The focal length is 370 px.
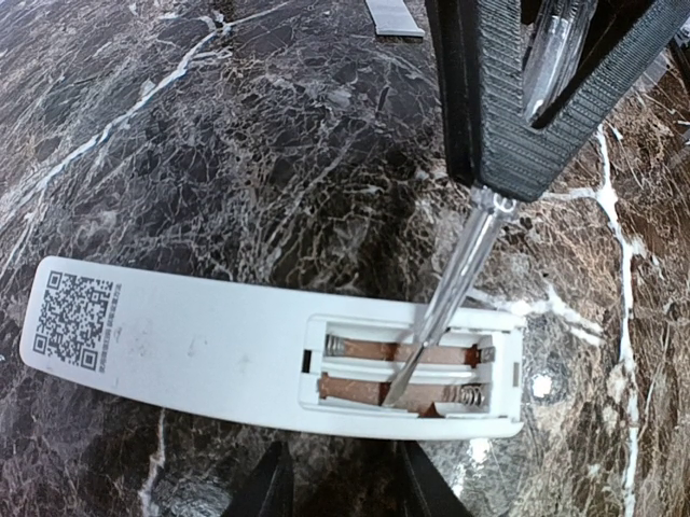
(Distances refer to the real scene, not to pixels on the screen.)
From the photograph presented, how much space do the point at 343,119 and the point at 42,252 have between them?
0.137 m

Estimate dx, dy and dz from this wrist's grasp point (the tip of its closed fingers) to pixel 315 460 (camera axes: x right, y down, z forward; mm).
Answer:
(-8, 4, 4)

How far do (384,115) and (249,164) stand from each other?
60 millimetres

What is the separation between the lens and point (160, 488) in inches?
3.50

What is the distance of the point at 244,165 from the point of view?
13.5cm

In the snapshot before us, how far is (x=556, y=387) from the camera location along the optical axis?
0.106m

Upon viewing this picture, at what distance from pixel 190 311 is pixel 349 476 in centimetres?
6.5

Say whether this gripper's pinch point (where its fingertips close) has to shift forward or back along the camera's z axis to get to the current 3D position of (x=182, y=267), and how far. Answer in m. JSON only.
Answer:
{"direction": "forward", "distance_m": 0.025}

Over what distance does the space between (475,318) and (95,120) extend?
0.183 meters

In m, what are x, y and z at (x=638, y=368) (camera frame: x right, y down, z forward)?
(0.120, 0.044, 0.108)

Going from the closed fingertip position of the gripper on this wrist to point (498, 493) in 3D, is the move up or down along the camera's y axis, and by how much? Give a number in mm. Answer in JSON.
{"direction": "down", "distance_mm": 20}

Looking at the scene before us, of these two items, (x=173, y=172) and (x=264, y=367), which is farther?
(x=173, y=172)

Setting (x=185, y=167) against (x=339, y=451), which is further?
(x=185, y=167)

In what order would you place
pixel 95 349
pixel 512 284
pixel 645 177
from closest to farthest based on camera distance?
pixel 95 349, pixel 512 284, pixel 645 177

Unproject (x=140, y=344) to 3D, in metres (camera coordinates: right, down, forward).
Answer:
(-0.051, 0.022, 0.085)

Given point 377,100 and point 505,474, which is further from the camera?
point 377,100

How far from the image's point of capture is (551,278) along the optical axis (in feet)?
0.400

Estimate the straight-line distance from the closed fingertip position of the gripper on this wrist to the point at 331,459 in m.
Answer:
0.007

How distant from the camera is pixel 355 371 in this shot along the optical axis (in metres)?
0.090

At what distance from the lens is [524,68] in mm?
65

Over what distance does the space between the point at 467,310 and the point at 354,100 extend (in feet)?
0.343

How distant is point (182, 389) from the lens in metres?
0.082

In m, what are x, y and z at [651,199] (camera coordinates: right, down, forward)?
(0.165, -0.031, 0.142)

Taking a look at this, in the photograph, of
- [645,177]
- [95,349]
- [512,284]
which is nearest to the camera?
[95,349]

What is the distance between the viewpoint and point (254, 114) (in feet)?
0.478

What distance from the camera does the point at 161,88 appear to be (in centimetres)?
15.2

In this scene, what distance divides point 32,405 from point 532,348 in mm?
177
